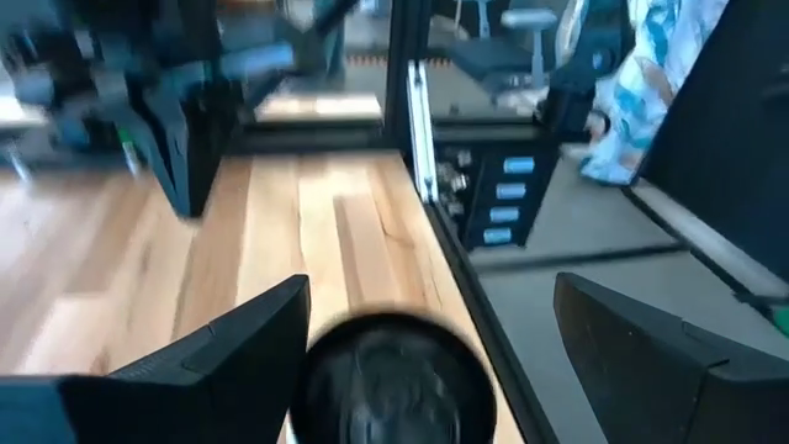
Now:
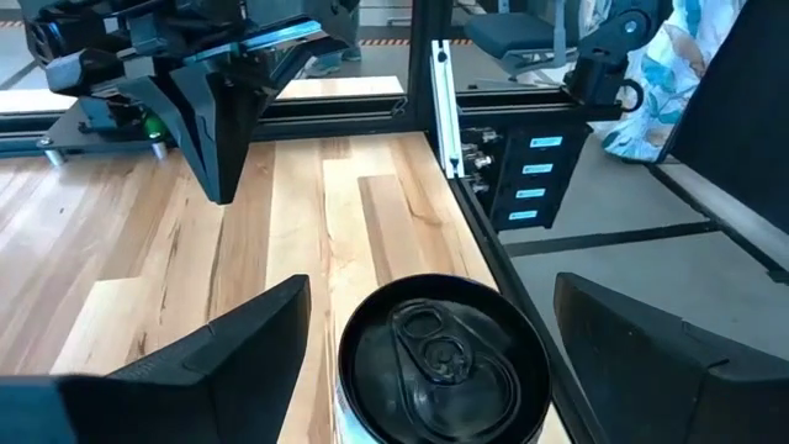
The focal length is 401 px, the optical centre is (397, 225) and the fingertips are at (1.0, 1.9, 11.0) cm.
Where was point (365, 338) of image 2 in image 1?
[322, 368]
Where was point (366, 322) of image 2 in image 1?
[326, 351]
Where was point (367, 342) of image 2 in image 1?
[324, 372]
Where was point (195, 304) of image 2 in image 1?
[162, 321]
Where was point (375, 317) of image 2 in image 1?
[336, 345]
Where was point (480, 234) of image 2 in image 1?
[451, 256]
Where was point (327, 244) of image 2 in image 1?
[299, 263]
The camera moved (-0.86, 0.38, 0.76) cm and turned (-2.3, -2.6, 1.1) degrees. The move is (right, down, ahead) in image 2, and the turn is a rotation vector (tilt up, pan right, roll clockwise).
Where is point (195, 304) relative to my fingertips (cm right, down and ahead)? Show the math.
Match in image 1: (162, 321)
Lens distortion: small
Without the rotation = (162, 321) rotated by (2.3, 2.6, -1.1) degrees = (189, 306)
Disparity in x = 189 − 195 = -6 px, too small to triangulate
Estimated depth ≈ 30.0 cm
Right of the camera ≈ -15.3 cm
Down from the camera ≈ 5.9 cm
From the fingertips = (right, down, depth) − fingertips = (-15.3, 5.9, 30.0) − (1.0, 1.9, 11.0) = (-16.3, 4.0, 19.0) cm
Between the fingers? no
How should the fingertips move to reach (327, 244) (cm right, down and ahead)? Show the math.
Match in image 1: (299, 263)
Lens distortion: small
Without the rotation = (299, 263) rotated by (2.3, 2.6, -1.1) degrees = (319, 248)
Disparity in x = 319 − 327 = -8 px, too small to triangulate
Estimated depth ≈ 35.2 cm
Right of the camera = (x − centre x) × depth / focal length = (327 − 397) × 35.2 / 401 = -6.1 cm
Down from the camera = (y − centre y) × depth / focal length = (244 − 225) × 35.2 / 401 = 1.7 cm
From the fingertips = (right, down, depth) − fingertips = (-6.1, 1.7, 35.2) − (1.0, 1.9, 11.0) = (-7.1, -0.2, 24.2) cm
Between the fingers? no
